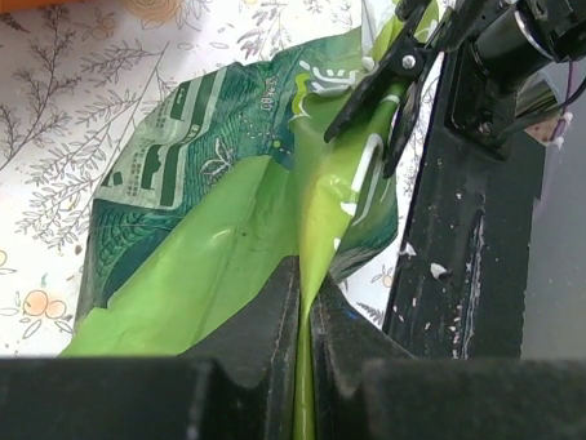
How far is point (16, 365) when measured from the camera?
35 millimetres

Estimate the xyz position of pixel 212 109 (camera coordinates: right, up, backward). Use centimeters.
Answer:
(-3.7, 5.1, -23.2)

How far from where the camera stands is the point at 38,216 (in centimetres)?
27.0

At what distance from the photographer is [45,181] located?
27.7 cm

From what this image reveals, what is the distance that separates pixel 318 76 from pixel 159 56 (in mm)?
157

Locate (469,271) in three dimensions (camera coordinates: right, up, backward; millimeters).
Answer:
(137, -40, -390)

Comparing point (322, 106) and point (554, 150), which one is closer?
point (322, 106)

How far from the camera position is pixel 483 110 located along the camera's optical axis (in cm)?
44.8

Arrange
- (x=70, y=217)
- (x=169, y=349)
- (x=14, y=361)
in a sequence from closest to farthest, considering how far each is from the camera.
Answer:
(x=14, y=361) < (x=169, y=349) < (x=70, y=217)

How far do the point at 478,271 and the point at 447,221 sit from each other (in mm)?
45

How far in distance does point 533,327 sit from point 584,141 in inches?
9.16

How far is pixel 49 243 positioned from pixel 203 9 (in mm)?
195

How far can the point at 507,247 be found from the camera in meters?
0.41

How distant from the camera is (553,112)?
496mm

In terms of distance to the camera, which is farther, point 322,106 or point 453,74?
point 453,74

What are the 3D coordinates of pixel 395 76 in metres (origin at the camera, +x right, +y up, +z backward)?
(0.031, 0.044, -0.153)

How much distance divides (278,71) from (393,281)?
185 mm

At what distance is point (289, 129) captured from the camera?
0.650ft

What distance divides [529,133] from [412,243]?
0.20 m

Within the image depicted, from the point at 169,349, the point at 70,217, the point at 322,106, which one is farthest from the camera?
the point at 70,217

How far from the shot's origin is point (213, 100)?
23.4 centimetres

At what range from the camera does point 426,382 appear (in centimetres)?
3.3

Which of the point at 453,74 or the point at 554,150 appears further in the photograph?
the point at 554,150
